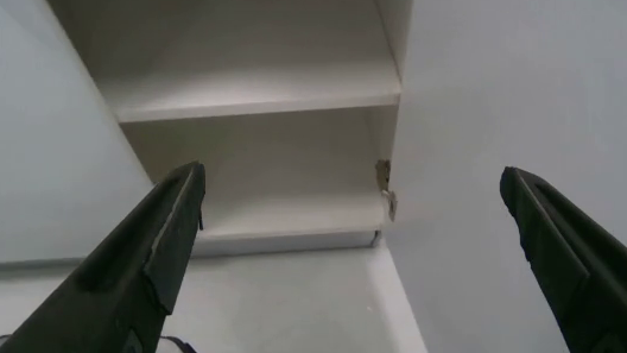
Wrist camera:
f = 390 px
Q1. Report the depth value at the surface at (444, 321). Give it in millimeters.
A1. ~487 millimeters

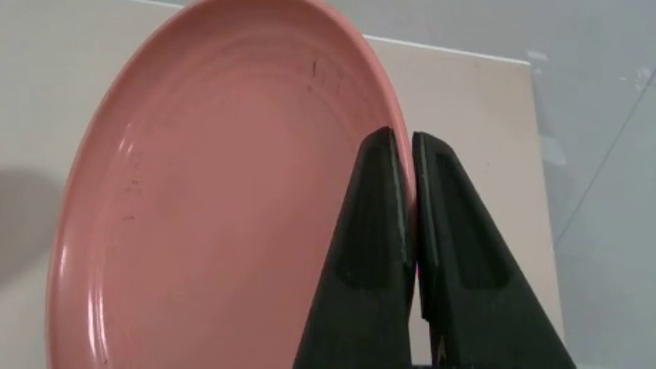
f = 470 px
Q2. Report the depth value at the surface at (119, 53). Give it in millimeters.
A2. ~630 millimeters

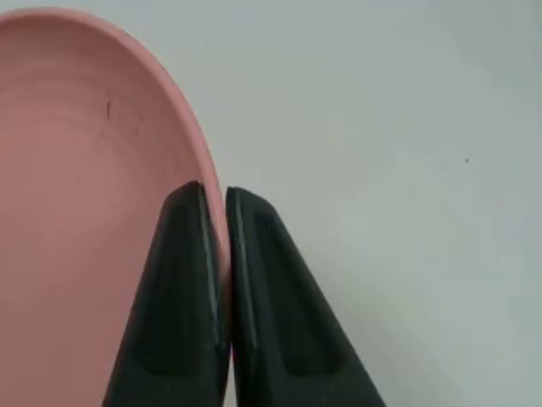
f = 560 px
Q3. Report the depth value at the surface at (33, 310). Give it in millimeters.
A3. ~151 millimeters

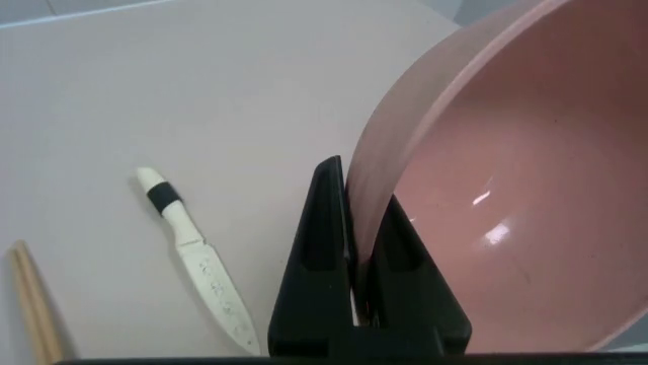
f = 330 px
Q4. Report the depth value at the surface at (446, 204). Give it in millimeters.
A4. ~149 millimeters

